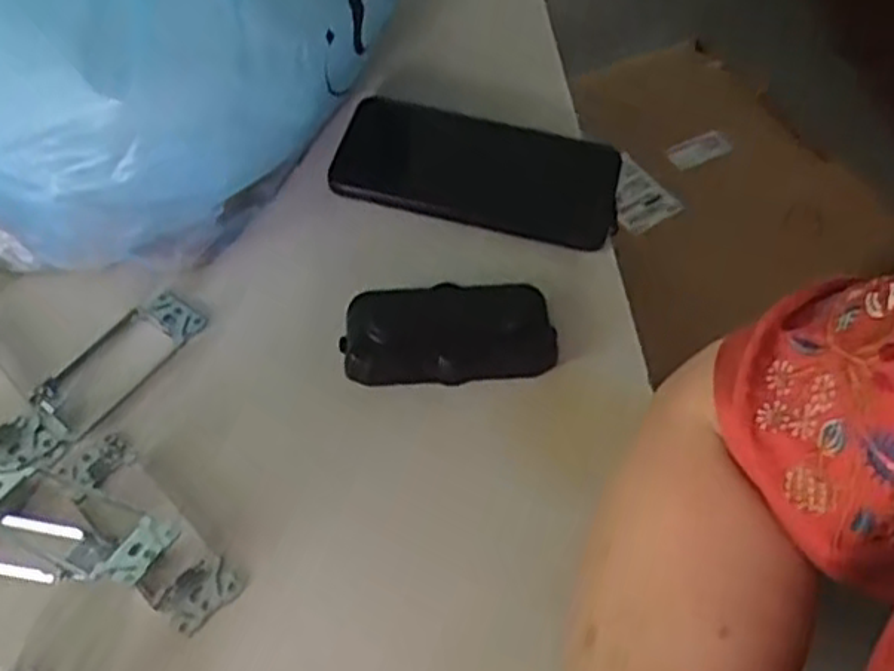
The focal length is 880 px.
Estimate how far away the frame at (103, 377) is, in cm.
44.6
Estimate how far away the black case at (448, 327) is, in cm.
46.2
